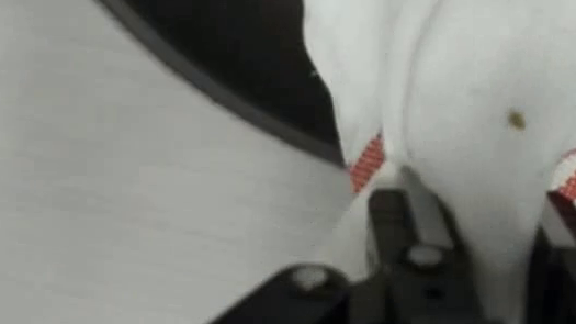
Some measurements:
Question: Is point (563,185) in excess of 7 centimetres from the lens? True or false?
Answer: True

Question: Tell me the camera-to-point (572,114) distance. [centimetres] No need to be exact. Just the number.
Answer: 14

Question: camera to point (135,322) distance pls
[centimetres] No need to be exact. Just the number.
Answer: 42

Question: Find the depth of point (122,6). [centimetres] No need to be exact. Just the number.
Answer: 24

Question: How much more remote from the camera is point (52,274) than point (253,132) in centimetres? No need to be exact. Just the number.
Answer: 7

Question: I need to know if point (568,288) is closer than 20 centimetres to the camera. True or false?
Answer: True

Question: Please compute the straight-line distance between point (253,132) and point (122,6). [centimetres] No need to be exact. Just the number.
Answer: 11

